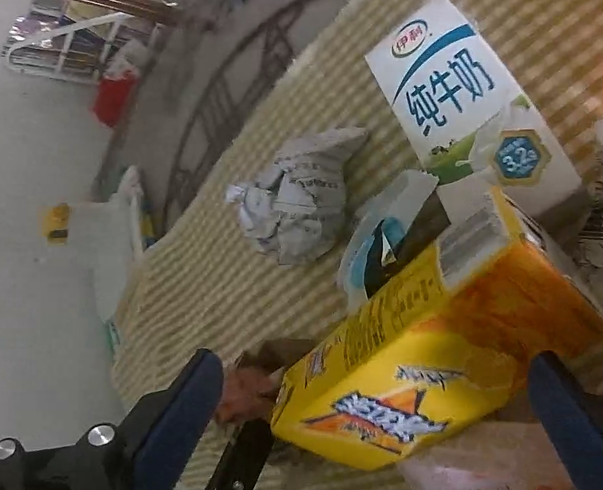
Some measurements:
Prompt: What's the straight distance from the crumpled newspaper ball at pixel x=292, y=201 over to the spot at pixel x=379, y=245? Reply in plain English.
Response: I get 6.2 cm.

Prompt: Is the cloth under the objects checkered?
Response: Yes, it is

Prompt: Give me the depth of the spot at pixel x=379, y=245. Reply in plain English.
Response: 15.0 cm.

Prompt: Can you tell me whether the crumpled newspaper ball at pixel x=292, y=201 or the yellow-orange drink carton at pixel x=437, y=348 is closer to the camera? Reply in plain English.
Response: Closer: the yellow-orange drink carton

Prompt: Compute the depth of the blue-white milk carton at pixel x=468, y=104 in camera coordinates. Reply in plain English.
Response: The camera is 13.4 cm from the blue-white milk carton at pixel x=468, y=104.

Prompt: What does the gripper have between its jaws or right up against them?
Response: A yellow-orange carton

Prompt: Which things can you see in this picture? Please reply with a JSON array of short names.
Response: ["yellow-orange carton", "blue-white milk carton", "crumpled printed paper", "torn blue-and-white packaging", "checkered cloth", "gripper jaws", "white rack", "red object on the floor"]

